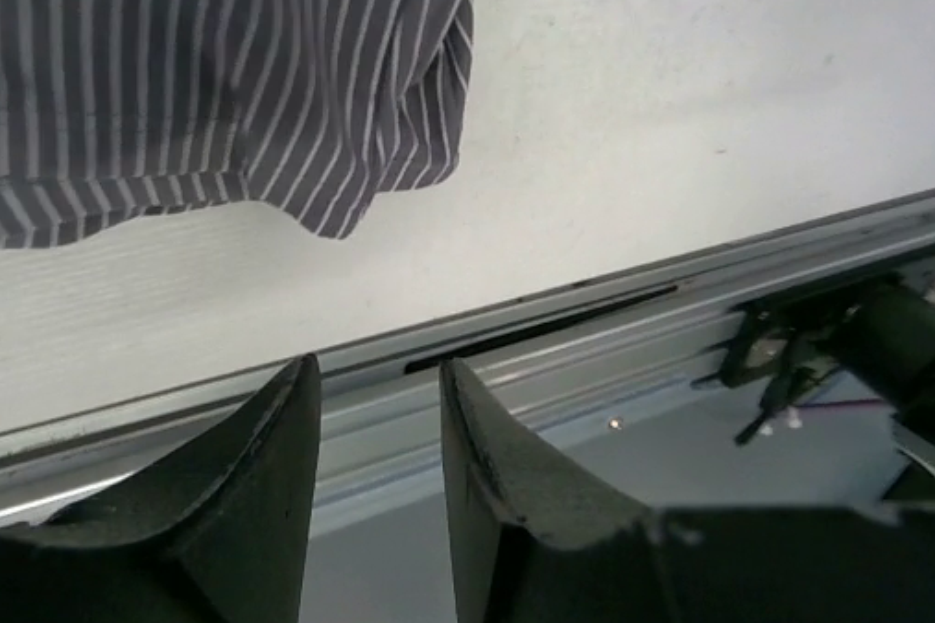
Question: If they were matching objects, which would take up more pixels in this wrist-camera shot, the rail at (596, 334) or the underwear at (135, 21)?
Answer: The underwear

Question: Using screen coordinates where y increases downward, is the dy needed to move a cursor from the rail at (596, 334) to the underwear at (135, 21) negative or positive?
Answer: Negative

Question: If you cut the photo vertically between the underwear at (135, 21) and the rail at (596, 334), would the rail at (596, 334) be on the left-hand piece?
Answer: No

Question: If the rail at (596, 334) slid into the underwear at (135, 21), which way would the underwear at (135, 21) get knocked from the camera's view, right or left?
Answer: Left

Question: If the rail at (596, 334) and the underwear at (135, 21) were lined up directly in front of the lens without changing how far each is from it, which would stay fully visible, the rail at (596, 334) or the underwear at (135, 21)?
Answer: The underwear

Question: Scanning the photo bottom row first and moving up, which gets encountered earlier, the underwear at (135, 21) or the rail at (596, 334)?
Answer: The rail

